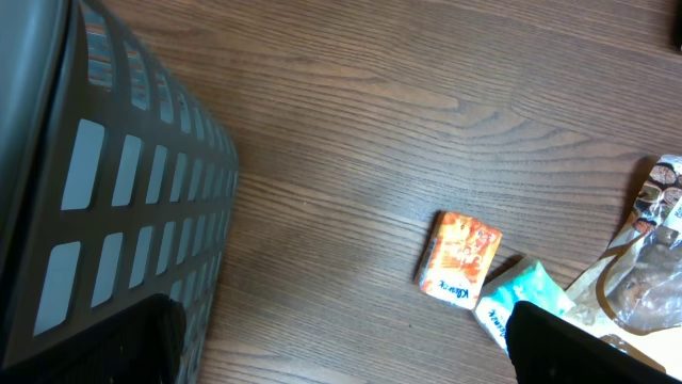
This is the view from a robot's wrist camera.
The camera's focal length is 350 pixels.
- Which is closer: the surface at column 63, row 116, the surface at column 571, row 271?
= surface at column 63, row 116
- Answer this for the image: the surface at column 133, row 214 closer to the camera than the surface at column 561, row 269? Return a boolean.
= true
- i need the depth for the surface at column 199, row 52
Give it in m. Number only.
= 0.340
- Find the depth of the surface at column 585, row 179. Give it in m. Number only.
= 0.329
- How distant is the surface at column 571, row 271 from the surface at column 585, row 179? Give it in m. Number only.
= 0.089
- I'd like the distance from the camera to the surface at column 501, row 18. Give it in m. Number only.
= 0.333
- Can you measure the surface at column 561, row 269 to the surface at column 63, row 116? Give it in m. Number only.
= 0.381
